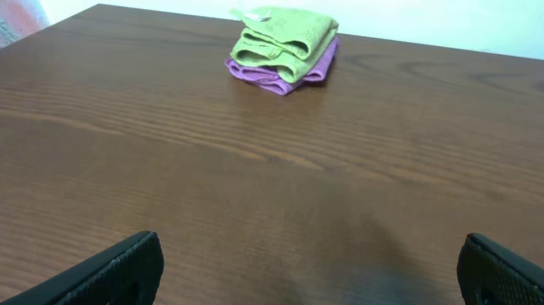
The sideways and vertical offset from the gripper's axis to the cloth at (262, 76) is 6 centimeters left and 5 centimeters down.
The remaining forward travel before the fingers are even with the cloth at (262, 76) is 35 centimeters.
